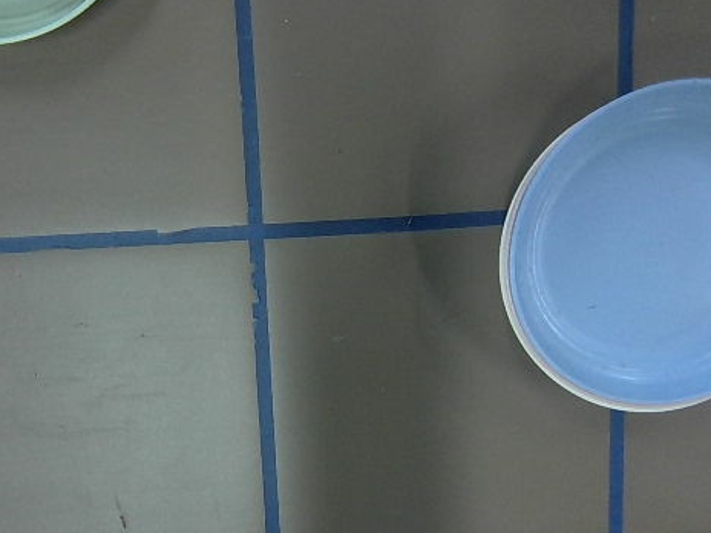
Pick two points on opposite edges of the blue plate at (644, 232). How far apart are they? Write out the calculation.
Real size ≈ 20.4 cm
Edges: (641, 89), (641, 409)
Size in pixels = 409 − 89 = 320 px
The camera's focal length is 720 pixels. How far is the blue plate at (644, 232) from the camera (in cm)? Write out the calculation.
Distance from the camera = focal length × real size / size in pixels = 720 × 20.4 / 320 = 45.9 cm
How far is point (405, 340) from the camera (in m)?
0.488
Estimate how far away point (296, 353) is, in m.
0.489
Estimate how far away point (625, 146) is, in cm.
45.2
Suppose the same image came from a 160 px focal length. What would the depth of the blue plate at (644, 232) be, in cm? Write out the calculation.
Distance from the camera = focal length × real size / size in pixels = 160 × 20.4 / 320 = 10.2 cm
